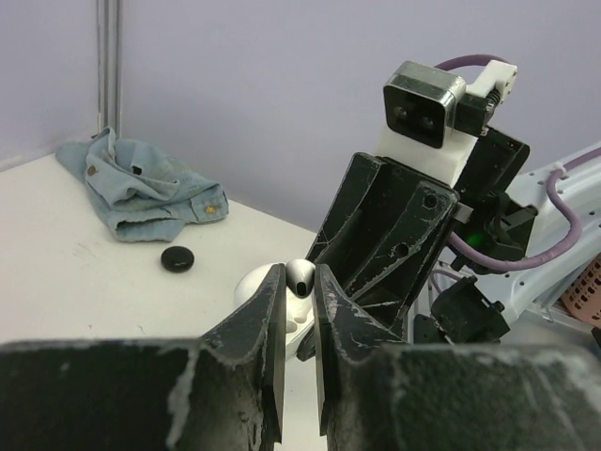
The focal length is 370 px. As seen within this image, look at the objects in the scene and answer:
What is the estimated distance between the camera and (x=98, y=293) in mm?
480

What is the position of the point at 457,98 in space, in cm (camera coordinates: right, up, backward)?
(8.3, 6.9, -20.0)

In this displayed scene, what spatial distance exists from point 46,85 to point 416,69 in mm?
713

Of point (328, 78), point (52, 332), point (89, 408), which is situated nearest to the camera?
point (89, 408)

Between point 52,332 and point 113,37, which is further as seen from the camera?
point 113,37

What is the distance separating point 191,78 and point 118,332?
0.519 meters

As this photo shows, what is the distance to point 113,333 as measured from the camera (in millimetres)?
439

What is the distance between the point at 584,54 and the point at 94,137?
937 mm

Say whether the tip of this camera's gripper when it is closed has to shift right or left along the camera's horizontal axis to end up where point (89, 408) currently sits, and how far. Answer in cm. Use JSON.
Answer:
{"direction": "left", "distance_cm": 1.6}

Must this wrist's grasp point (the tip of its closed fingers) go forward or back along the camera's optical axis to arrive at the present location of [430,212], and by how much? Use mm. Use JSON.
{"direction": "forward", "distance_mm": 57}

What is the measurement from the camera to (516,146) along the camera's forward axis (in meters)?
0.270

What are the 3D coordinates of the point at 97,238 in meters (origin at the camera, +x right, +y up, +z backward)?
(-0.323, -0.021, -0.561)

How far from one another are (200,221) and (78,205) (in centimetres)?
20.1

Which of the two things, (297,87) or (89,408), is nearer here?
(89,408)

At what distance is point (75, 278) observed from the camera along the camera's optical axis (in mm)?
488

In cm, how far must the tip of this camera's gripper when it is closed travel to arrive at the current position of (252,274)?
4.5

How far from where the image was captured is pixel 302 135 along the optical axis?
73.8 centimetres

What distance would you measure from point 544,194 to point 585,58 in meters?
0.386

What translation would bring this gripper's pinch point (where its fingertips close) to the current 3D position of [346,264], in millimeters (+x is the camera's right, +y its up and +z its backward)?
(31, -8, -105)

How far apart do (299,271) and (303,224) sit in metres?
0.689

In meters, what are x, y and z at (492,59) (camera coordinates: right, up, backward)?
(0.107, 0.095, -0.208)

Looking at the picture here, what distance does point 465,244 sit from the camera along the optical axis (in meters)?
0.250

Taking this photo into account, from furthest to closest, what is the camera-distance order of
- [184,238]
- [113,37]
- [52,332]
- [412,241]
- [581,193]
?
1. [113,37]
2. [184,238]
3. [52,332]
4. [581,193]
5. [412,241]

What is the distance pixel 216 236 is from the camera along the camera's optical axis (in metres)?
0.652

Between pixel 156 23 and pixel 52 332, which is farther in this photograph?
pixel 156 23

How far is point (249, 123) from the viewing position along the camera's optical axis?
75.4 cm

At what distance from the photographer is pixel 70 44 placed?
669 millimetres
